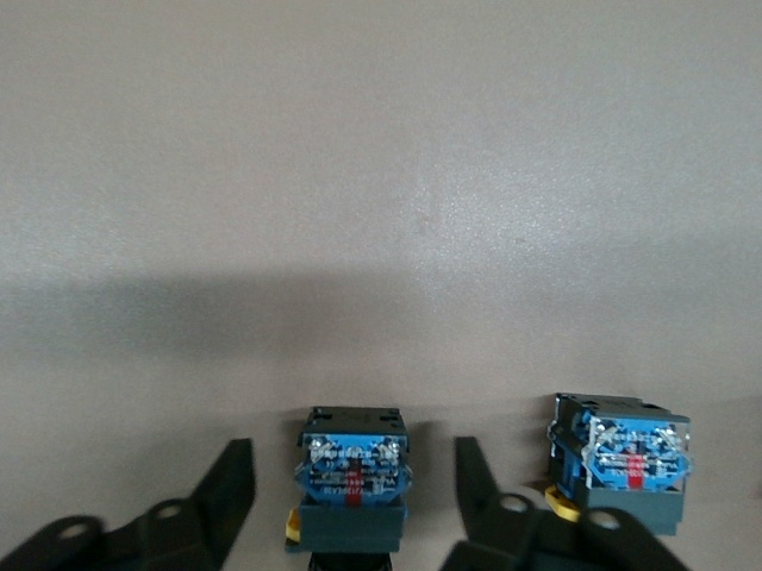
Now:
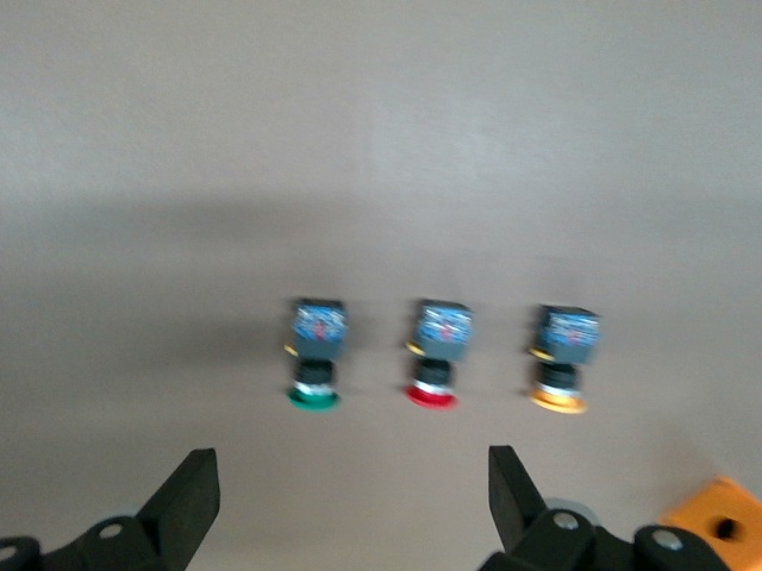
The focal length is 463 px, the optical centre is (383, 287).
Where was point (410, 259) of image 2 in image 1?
[526, 319]
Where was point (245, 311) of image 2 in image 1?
[200, 443]
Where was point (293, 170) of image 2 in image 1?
[286, 156]
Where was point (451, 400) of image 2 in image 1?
out of view
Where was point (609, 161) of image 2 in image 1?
out of view
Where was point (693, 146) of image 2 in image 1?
out of view
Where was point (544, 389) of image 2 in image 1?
out of view
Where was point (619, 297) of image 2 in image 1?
out of view
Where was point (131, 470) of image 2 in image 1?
out of view
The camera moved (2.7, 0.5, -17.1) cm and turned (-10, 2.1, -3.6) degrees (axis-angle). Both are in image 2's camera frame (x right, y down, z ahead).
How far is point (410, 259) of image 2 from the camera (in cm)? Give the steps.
Match in image 1: (526, 319)
Lens distortion: small
With the camera's turn undone = (526, 319) rotated by (10, -2.1, 3.6) degrees = (508, 246)
Shift in x = 508 − 410 = 98 px
Pixels from centre = 508 − 383 = 125 px
Depth = (focal length × move right − pixels from centre × move ahead) ÷ shift = (463 × 2.7 − 125 × (-17.1)) ÷ 98 = (1250.1 − (-2137.5)) ÷ 98 = 3387.6 ÷ 98 = 34.6 cm
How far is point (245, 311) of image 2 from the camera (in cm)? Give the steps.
Match in image 1: (200, 443)
Lens distortion: small
With the camera's turn undone = (200, 443) rotated by (10, -2.1, 3.6) degrees = (181, 347)
Shift in x = 181 − 245 = -64 px
Pixels from centre = 181 − 383 = -202 px
Depth = (focal length × move right − pixels from centre × move ahead) ÷ shift = (463 × 2.7 − (-202) × (-17.1)) ÷ (-64) = (1250.1 − 3454.2) ÷ (-64) = -2204.1 ÷ (-64) = 34.4 cm
